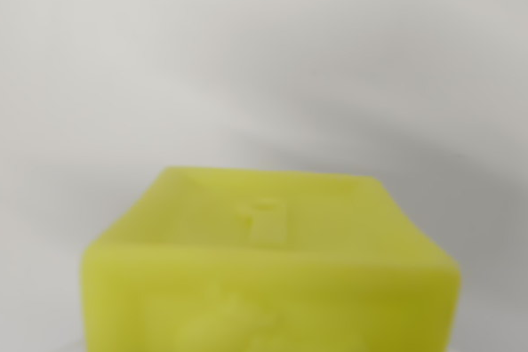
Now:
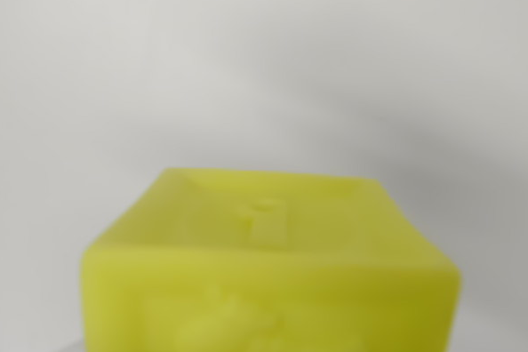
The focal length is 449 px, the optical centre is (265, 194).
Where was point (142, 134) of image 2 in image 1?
[56, 186]
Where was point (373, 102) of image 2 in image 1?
[450, 131]
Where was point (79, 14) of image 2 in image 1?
out of view
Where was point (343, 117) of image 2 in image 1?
[397, 156]
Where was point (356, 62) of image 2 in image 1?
[423, 63]
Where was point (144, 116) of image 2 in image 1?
[58, 156]
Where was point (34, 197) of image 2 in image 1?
out of view
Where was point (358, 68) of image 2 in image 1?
[426, 73]
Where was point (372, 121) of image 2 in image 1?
[447, 162]
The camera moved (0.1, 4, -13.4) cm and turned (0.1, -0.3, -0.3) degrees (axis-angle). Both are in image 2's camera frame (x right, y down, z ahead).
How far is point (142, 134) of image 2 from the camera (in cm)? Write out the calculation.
Match in image 1: (56, 186)
Lens distortion: small
Without the rotation = (56, 186) rotated by (-0.1, 0.3, 0.3) degrees = (59, 186)
Parallax in x = 59 - 142 = -83 px
Pixels from centre = 59 - 265 = -206 px
Depth = (focal length * move right - pixels from centre * move ahead) / parallax = (449 * 0.1 - (-206) * (-13.4)) / (-83) = (44.9 - 2760.4) / (-83) = -2715.5 / (-83) = 32.7 cm
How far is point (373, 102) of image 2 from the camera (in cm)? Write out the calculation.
Match in image 1: (450, 131)
Lens distortion: small
Without the rotation = (450, 131) rotated by (-0.1, 0.3, 0.3) degrees = (453, 133)
Parallax in x = 453 - 373 = 80 px
Pixels from centre = 453 - 265 = 188 px
Depth = (focal length * move right - pixels from centre * move ahead) / parallax = (449 * 0.1 - 188 * (-13.4)) / 80 = (44.9 - (-2519.2)) / 80 = 2564.1 / 80 = 32.1 cm
